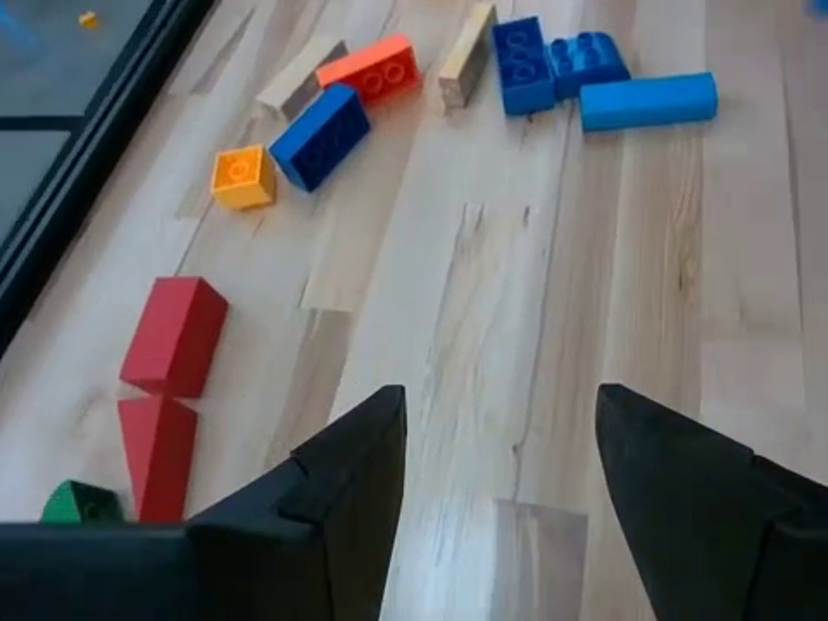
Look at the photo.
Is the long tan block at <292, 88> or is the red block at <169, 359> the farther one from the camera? the long tan block
